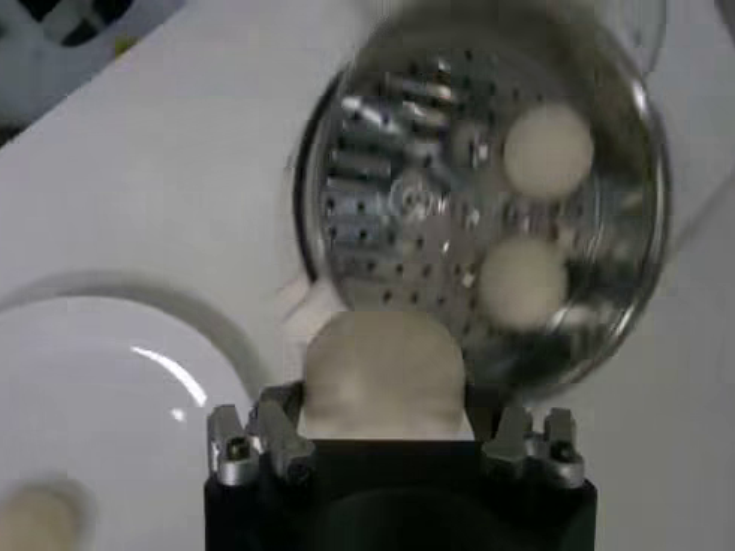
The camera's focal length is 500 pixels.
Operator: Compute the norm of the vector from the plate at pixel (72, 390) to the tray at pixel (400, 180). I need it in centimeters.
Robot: 35.7 cm
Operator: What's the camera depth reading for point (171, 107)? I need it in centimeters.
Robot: 48.1 cm
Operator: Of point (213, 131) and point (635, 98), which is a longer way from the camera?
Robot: Point (213, 131)
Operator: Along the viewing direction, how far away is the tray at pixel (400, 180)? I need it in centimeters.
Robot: 39.6 cm
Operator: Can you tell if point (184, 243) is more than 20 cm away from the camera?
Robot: Yep
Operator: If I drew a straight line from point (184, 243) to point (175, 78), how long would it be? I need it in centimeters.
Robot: 16.1 cm
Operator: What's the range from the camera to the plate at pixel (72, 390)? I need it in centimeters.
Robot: 45.4 cm
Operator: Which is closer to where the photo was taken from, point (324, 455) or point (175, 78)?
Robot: Point (324, 455)
